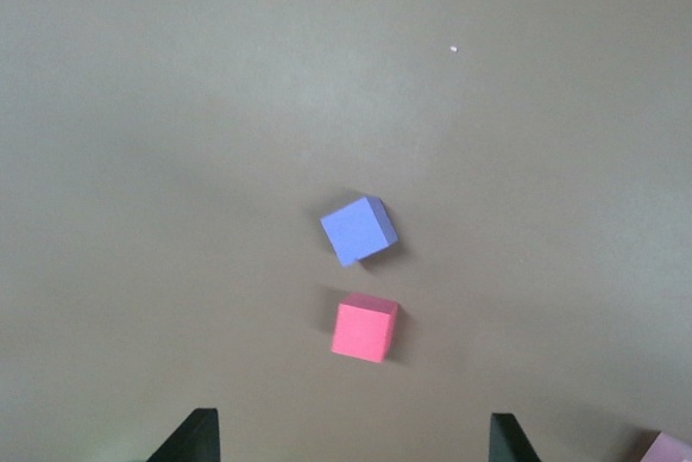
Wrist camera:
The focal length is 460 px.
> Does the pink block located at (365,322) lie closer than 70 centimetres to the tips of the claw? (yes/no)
Yes.
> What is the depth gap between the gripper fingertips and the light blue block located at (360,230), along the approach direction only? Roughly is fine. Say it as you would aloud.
Thirty-five centimetres.
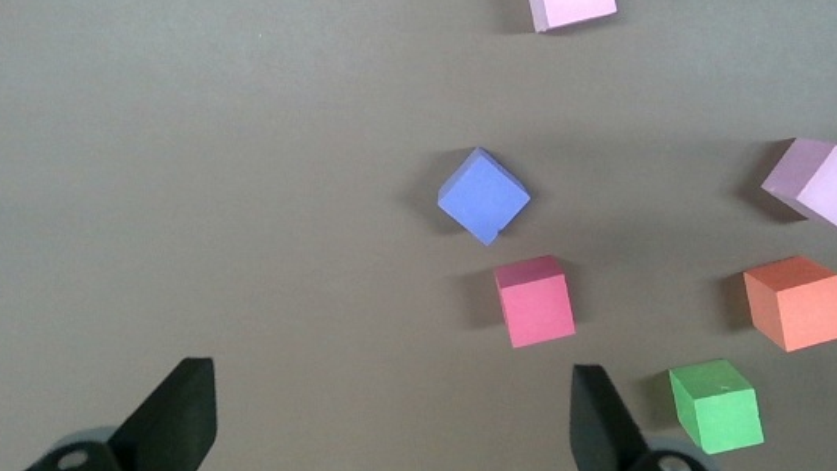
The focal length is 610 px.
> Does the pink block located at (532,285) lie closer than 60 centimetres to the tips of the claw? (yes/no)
Yes.
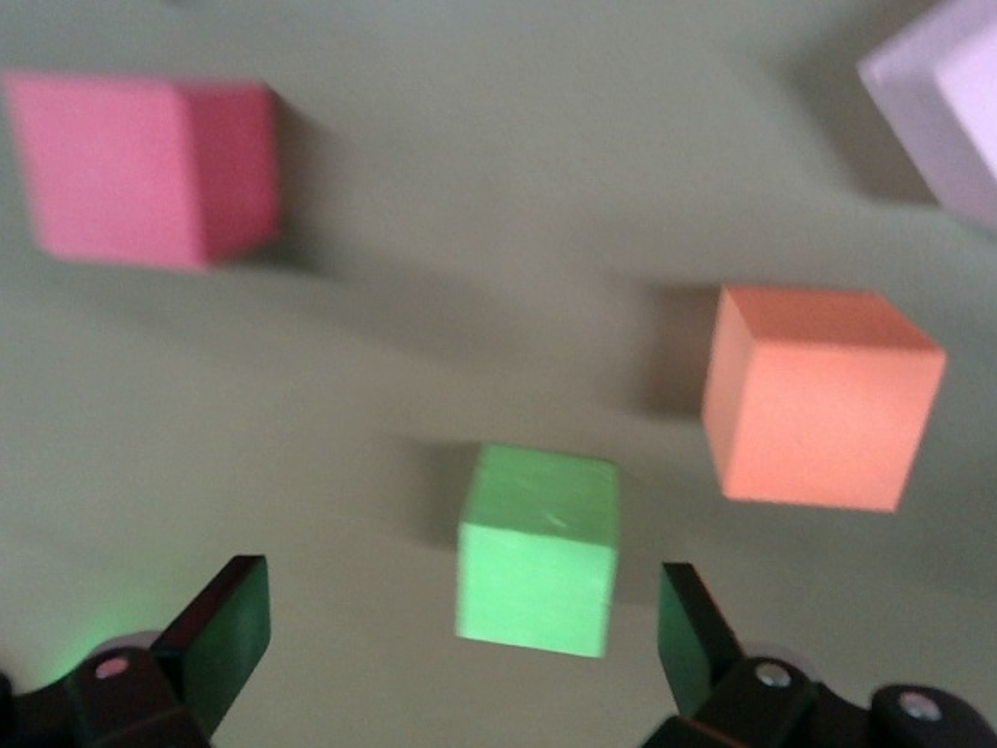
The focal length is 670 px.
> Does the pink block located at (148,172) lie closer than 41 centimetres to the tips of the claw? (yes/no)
Yes.
